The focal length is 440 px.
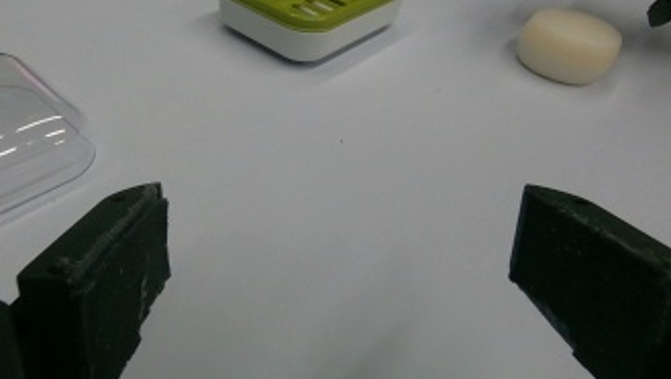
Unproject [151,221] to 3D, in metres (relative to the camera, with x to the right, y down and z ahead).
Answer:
(-0.036, 0.006, 0.085)

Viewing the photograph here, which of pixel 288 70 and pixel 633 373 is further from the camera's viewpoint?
pixel 288 70

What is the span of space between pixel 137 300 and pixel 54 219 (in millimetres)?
140

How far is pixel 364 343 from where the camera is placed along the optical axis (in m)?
0.177

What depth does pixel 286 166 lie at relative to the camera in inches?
9.32

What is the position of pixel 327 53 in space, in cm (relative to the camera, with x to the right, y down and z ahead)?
(-0.6, -9.4, 30.6)

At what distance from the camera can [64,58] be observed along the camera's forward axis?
26.9cm

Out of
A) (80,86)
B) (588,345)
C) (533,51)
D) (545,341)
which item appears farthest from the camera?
(533,51)

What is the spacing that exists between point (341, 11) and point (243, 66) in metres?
0.076

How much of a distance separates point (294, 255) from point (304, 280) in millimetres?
13

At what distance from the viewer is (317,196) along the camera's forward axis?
8.90 inches

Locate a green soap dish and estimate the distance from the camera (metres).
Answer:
(311, 3), 0.361 metres

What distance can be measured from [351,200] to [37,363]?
174 mm

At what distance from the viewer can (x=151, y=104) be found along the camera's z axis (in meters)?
0.253

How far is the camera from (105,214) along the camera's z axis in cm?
7.8

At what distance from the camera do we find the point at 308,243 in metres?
0.205

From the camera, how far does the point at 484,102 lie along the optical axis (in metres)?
0.314
